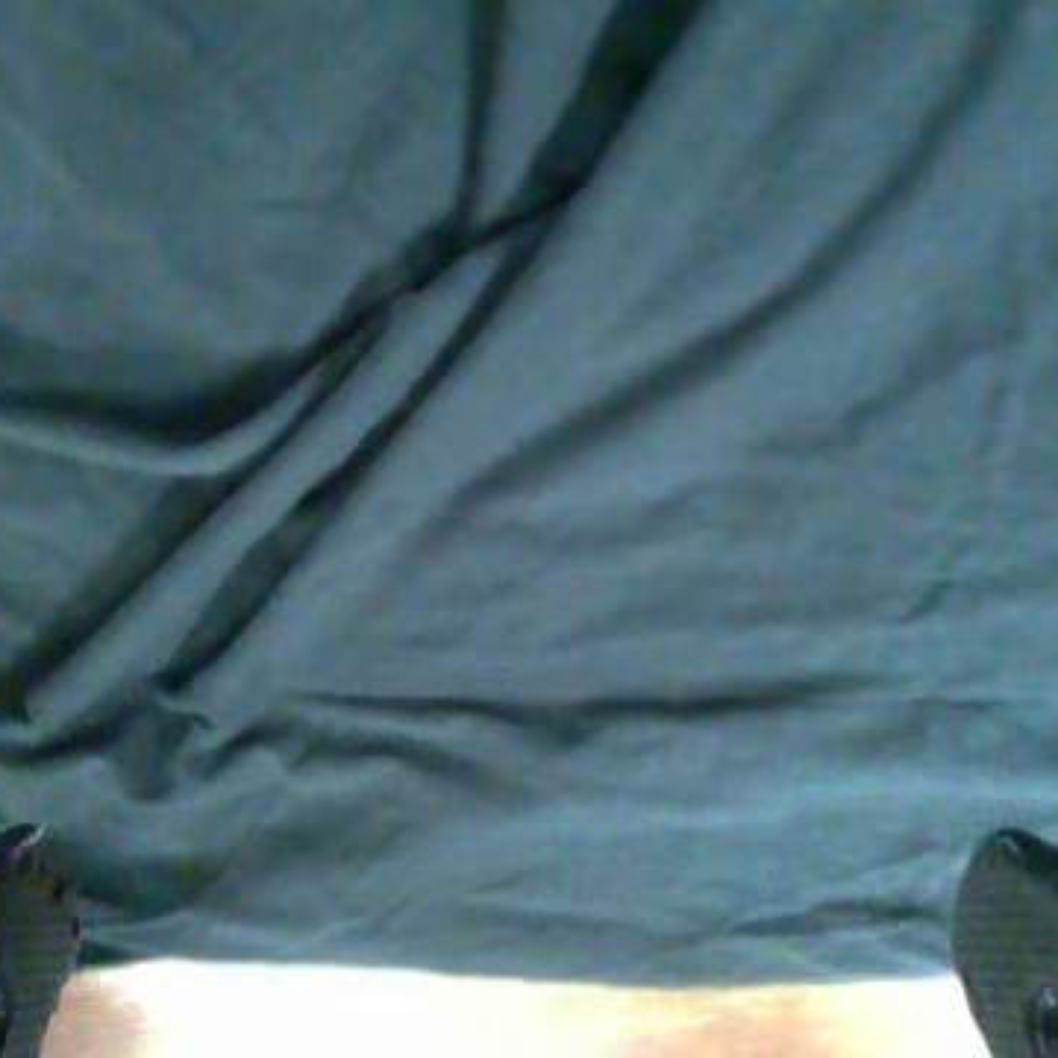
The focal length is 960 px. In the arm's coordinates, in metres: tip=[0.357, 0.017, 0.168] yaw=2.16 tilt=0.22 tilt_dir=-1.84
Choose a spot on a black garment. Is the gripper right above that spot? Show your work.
Black garment: at (527, 471)
Spot straight below the gripper: (609, 483)
Error right in the picture ≈ -0.024 m
Error up in the picture ≈ 0.003 m
Picture right, in the arm's axes = (cos(yaw), sin(yaw)) = (cos(2.16), sin(2.16)) = (-0.556, 0.831)
Picture up, in the arm's axes = (-sin(yaw), cos(yaw)) = (-0.831, -0.556)
Move = error right * picture right + error up * picture up = -0.024 * (-0.556, 0.831) + 0.003 * (-0.831, -0.556) = (0.011, -0.022) m
New position = tip + move = (0.357, 0.017) + (0.011, -0.022) = (0.368, -0.005) m
Length of the move = sqrt(0.011^2 + (-0.022)^2) = 0.025 m
Lined up (within 0.02 m)? 0.025 >= 0.02, so no
